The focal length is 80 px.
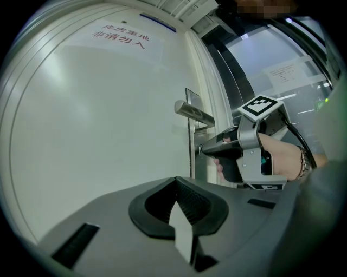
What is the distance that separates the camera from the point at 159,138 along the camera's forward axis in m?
0.201

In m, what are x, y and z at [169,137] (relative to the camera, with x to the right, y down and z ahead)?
(-0.013, 0.000, 0.218)

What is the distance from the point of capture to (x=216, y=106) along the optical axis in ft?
1.131

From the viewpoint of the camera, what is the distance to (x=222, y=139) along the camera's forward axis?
15.3 centimetres

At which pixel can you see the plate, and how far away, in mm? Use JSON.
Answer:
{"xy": [193, 137], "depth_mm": 261}

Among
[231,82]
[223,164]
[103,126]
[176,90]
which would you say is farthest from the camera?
[231,82]

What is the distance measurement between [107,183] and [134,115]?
6.00 inches

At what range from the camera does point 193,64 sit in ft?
1.282

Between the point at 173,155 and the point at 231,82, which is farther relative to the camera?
the point at 231,82

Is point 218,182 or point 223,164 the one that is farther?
point 218,182

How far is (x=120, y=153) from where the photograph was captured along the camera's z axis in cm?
14.6

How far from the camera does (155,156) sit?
188 millimetres

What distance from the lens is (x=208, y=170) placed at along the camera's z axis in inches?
11.01

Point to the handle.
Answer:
(193, 112)

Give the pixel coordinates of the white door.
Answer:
(97, 119)

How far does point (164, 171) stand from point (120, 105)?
189mm

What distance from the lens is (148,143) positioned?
0.183 meters

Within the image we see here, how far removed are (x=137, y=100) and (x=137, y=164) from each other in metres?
0.153

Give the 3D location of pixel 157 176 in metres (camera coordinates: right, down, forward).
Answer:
(-0.039, 0.095, 0.183)

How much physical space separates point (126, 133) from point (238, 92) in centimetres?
85.6
